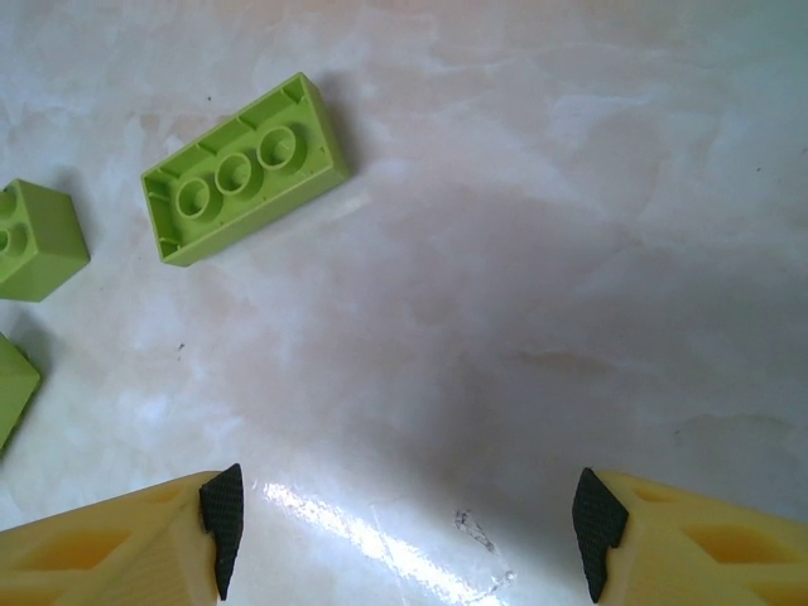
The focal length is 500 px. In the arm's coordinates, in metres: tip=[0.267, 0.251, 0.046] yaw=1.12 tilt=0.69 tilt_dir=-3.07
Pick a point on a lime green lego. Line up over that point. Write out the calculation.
Lime green lego: at (270, 158)
Spot straight below the gripper: (460, 464)
Gap right in the image ≈ -0.053 m
Gap up in the image ≈ 0.087 m
Image right, in the arm's axes = (cos(yaw), sin(yaw)) = (cos(1.12), sin(1.12)) = (0.436, 0.900)
Image up, in the arm's axes = (-sin(yaw), cos(yaw)) = (-0.900, 0.436)
Move = gap right × image right + gap up × image up = -0.053 × (0.436, 0.900) + 0.087 × (-0.900, 0.436) = (-0.101, -0.010) m
Goal = tip + move = (0.267, 0.251) + (-0.101, -0.010) = (0.166, 0.241) m
Distance to move = √((-0.101)² + (-0.010)²) = 0.101 m
Already lined up (within 0.02 m)? 0.101 ≥ 0.02, so no
